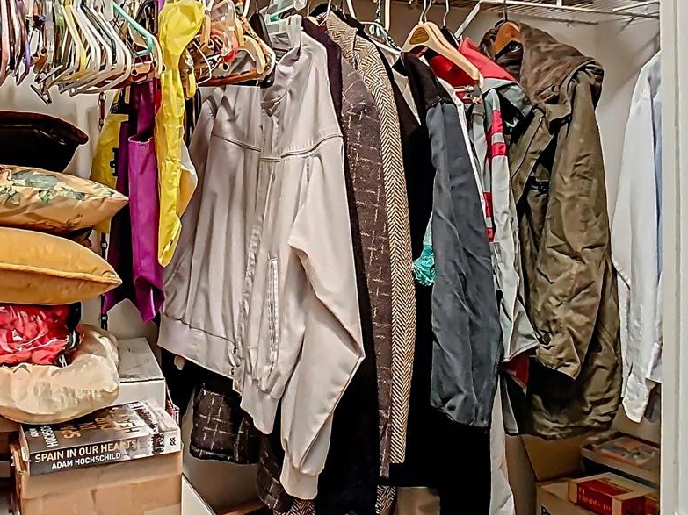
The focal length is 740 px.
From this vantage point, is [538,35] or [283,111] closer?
[283,111]

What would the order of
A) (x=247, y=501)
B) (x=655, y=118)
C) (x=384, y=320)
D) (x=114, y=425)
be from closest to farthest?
(x=114, y=425), (x=384, y=320), (x=655, y=118), (x=247, y=501)

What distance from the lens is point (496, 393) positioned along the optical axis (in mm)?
1637

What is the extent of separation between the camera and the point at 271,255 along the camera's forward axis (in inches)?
56.3

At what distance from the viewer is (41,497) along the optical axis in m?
1.13

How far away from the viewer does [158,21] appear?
1.22m

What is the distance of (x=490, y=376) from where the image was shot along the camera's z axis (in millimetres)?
1559

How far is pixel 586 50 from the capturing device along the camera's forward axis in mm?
2357

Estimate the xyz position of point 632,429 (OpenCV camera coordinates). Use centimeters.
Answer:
(85, 50, 236)

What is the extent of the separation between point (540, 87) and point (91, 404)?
135cm

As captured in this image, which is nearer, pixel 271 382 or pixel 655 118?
pixel 271 382

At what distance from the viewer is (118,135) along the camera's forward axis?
4.90ft

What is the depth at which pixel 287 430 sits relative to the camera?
1410 mm

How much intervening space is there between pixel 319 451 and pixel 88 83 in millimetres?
784

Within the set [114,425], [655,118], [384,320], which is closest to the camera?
[114,425]

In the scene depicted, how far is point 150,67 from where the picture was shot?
1.20 meters

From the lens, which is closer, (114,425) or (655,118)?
(114,425)

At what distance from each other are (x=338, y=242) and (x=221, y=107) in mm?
429

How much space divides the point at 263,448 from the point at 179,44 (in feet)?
2.83

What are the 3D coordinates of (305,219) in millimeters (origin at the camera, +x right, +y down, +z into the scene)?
(-74, -72, 1359)

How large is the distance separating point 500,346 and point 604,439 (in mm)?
872

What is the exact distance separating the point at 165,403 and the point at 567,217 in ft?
3.37

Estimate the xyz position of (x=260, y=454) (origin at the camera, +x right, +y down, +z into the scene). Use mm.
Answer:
(-184, 415, 1627)
